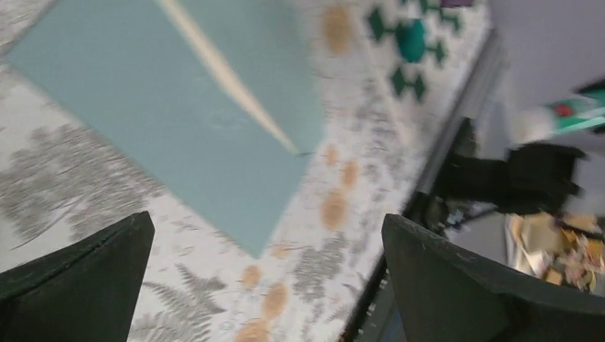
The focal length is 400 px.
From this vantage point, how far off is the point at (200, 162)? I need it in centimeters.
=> Around 27.0 centimeters.
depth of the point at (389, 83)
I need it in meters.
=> Around 0.457 meters.
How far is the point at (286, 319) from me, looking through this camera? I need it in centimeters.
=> Around 35.3 centimeters.
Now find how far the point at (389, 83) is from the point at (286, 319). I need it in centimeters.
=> Around 27.8 centimeters.
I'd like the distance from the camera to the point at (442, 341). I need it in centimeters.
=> Around 10.1 centimeters.
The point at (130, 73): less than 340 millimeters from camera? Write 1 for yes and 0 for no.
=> 1
